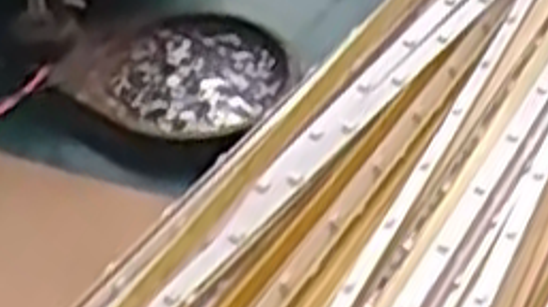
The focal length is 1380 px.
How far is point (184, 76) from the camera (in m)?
0.442
